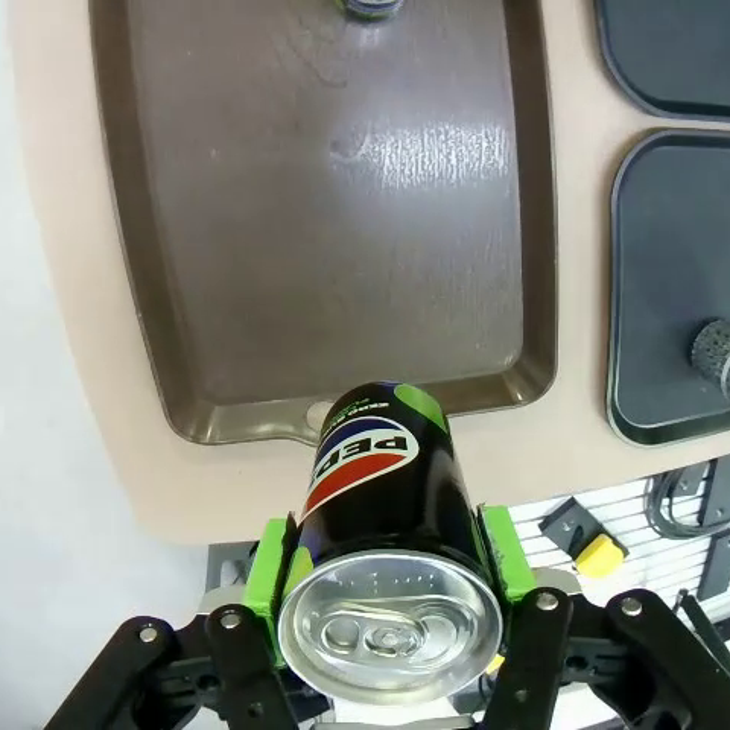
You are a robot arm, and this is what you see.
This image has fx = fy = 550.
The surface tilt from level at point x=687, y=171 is 0 deg.
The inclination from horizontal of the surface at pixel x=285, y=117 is 0 deg.
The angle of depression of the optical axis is 66 deg.
